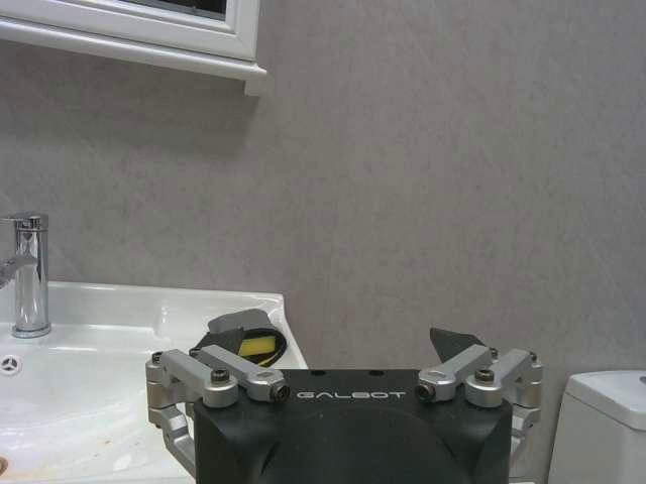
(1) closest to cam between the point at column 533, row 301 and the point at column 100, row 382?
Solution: The point at column 100, row 382
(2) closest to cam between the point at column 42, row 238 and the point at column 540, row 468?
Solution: The point at column 42, row 238
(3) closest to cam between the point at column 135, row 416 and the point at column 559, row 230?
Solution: The point at column 135, row 416
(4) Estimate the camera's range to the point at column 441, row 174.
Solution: Around 81.3cm
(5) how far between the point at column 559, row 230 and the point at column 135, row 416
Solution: Around 92.0cm
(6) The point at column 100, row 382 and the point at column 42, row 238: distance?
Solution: Around 23.7cm
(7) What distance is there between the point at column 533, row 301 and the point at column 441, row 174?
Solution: Around 37.4cm
